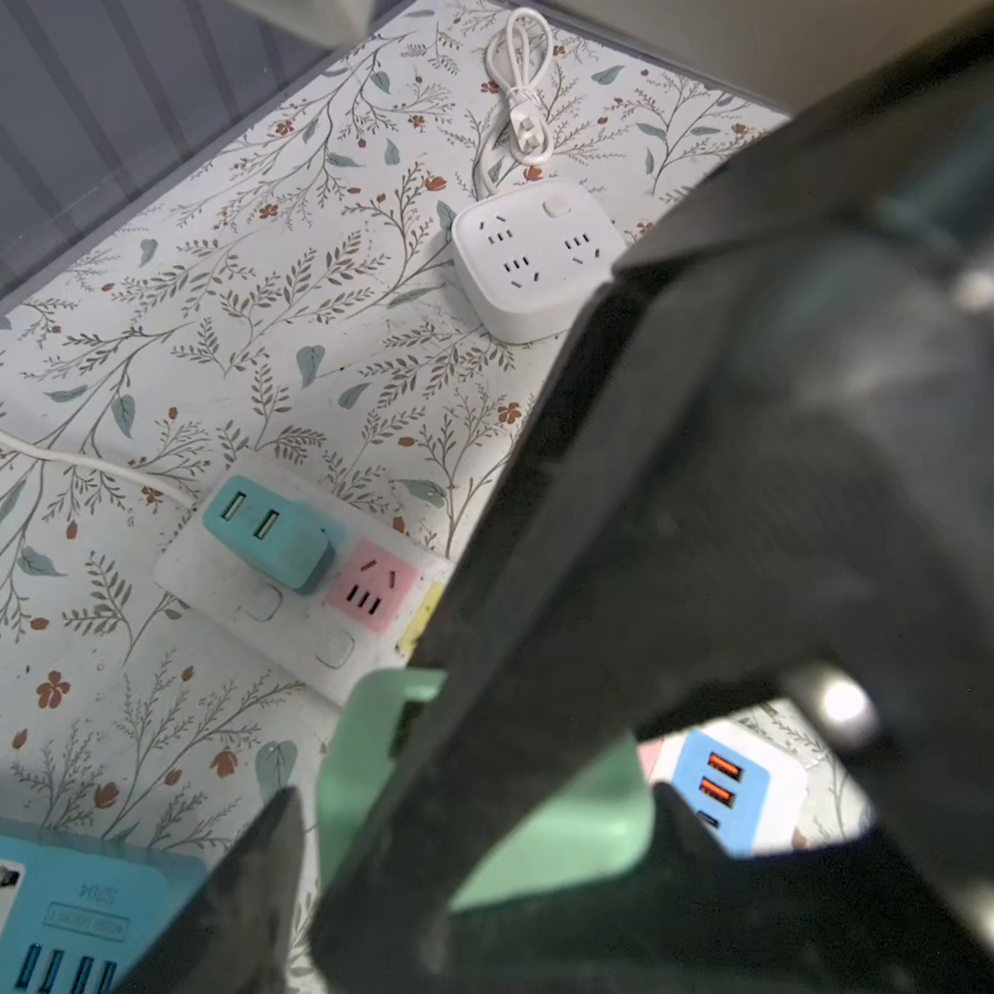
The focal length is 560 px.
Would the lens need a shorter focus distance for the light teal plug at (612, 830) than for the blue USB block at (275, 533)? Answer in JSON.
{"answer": "yes"}

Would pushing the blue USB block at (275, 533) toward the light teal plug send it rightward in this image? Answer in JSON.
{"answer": "yes"}

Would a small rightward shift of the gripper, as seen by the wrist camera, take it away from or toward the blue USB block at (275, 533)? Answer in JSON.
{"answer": "away from"}

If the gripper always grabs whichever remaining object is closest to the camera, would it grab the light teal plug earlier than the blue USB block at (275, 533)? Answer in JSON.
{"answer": "yes"}

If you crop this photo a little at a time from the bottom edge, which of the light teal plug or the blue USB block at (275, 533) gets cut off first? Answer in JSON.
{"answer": "the light teal plug"}

